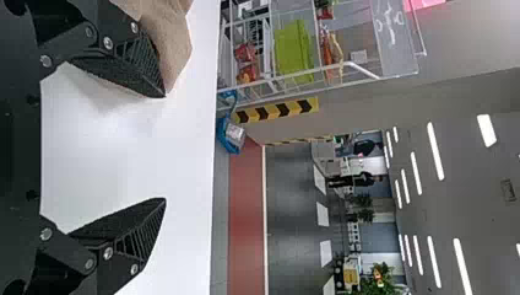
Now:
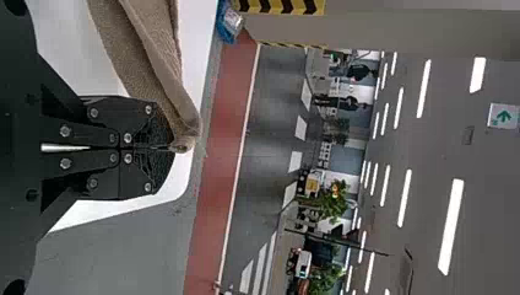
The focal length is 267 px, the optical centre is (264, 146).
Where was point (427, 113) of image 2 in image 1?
[448, 173]
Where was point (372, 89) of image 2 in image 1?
[382, 158]
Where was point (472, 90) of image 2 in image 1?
[488, 144]
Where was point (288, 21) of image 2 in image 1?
[288, 121]
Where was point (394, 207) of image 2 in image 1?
[455, 285]
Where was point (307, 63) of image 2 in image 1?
[312, 150]
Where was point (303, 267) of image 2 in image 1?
out of view
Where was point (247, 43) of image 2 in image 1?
[252, 148]
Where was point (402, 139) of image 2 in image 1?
[433, 205]
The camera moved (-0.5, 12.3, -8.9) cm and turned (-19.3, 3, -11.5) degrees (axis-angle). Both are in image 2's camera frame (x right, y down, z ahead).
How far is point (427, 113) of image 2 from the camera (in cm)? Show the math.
Same point in image 1: (448, 173)
Lens distortion: small
With the camera's turn undone = (448, 173) rotated by (19.3, -3, 11.5) degrees = (428, 117)
Disparity in y = 117 - 113 = 4 px, too small to triangulate
Depth by eye ≈ 547.7 cm
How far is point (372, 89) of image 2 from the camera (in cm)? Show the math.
Same point in image 1: (382, 158)
Lens distortion: small
With the camera's turn undone = (382, 158) rotated by (19.3, -3, 11.5) degrees = (373, 90)
Disparity in x = 373 - 372 = 1 px, too small to triangulate
Depth by eye ≈ 1125.4 cm
